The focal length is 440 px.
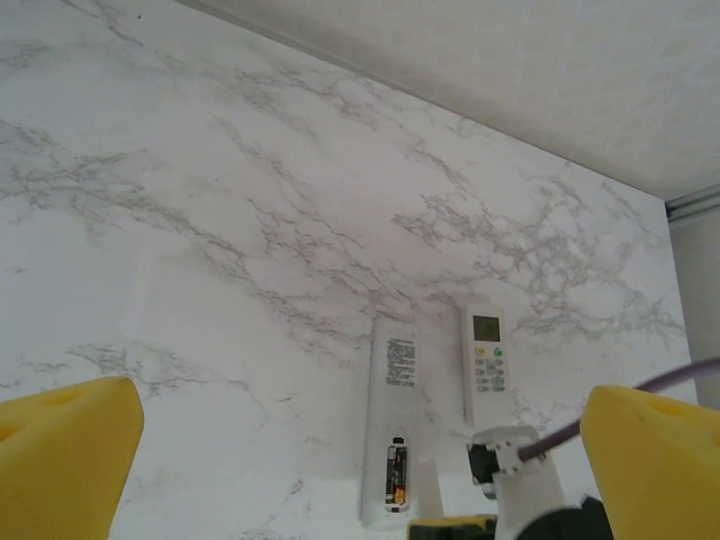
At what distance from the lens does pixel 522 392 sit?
50.3cm

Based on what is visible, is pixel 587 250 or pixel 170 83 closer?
pixel 170 83

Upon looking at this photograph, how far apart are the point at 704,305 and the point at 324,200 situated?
0.69 metres

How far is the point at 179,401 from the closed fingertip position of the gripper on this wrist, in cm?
28.8

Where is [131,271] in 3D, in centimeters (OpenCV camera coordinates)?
(-17.8, 0.3, 34.3)

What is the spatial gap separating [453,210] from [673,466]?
1.528ft

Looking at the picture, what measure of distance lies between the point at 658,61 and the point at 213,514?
622 millimetres

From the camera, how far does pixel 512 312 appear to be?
525 mm

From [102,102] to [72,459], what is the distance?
1.223 feet

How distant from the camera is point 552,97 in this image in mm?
549

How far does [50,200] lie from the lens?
32.8 cm

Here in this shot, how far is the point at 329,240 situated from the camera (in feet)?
1.42

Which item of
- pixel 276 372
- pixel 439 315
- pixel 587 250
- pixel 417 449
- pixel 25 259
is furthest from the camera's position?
pixel 587 250

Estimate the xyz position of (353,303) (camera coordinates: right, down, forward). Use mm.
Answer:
(-5, 34, 428)

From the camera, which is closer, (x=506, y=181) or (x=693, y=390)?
(x=506, y=181)

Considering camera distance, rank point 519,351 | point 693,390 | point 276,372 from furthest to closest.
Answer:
point 693,390 → point 519,351 → point 276,372

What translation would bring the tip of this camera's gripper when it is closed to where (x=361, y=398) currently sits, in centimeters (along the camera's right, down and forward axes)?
(0.2, 9.1, 31.3)

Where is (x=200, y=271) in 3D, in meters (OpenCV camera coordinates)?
(-0.132, 0.003, 0.367)

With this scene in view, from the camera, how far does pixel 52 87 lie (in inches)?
13.68

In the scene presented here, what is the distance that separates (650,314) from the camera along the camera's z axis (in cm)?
66.1

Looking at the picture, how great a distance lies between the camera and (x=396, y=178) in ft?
1.61

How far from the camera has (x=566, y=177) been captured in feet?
2.11

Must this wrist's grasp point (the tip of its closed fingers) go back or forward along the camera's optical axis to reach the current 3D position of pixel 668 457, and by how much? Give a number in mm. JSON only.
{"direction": "back", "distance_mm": 26}

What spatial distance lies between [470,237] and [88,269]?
39.0 centimetres

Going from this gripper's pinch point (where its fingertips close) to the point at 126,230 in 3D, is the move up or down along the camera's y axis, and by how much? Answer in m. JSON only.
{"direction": "up", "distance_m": 0.060}

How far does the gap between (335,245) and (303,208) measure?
0.05m

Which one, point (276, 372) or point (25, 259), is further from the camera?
point (276, 372)
